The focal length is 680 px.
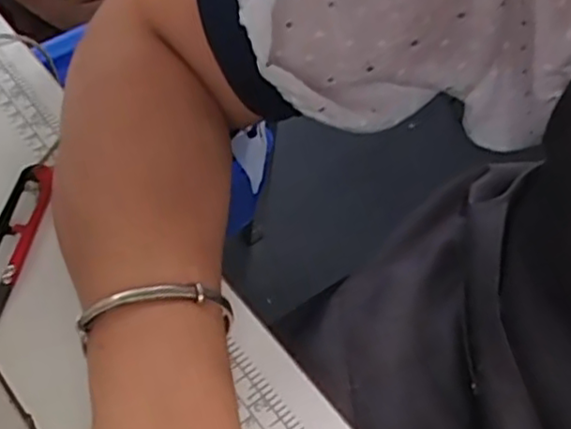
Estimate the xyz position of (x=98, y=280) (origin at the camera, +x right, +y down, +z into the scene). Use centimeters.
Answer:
(-7.5, 2.6, 26.9)

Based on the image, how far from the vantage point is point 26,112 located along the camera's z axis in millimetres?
387

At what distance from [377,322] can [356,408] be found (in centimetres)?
7.5

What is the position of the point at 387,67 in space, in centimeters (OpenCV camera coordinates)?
(4.5, -6.6, 30.9)

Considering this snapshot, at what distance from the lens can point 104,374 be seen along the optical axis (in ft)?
0.833

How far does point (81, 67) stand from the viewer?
1.069 ft

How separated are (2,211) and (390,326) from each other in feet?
0.963

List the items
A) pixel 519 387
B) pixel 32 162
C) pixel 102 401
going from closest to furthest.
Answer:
pixel 102 401 < pixel 32 162 < pixel 519 387

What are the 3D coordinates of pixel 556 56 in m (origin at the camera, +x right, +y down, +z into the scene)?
(0.109, -0.063, 0.283)

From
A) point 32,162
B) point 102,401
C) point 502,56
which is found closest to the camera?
point 102,401

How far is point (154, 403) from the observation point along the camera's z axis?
239 mm

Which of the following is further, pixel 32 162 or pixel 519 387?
pixel 519 387

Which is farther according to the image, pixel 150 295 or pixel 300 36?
pixel 300 36

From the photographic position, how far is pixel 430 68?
0.314 metres

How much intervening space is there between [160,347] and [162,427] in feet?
0.098

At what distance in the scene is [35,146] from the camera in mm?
372

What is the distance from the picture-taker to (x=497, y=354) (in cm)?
44.2

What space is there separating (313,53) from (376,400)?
0.263 metres

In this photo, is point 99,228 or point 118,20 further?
point 118,20

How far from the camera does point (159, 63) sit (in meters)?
0.317

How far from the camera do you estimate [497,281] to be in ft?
1.504

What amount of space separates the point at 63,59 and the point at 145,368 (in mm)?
341

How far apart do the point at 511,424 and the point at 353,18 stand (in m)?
0.280
